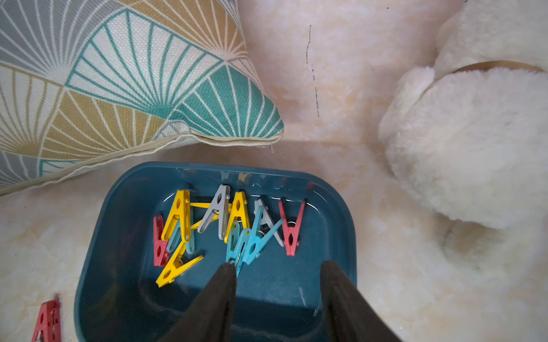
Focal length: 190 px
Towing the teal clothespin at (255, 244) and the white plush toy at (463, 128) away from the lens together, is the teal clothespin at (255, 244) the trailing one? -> no
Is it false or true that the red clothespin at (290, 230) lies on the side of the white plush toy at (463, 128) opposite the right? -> true
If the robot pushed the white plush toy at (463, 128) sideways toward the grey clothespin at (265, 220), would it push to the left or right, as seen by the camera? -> left
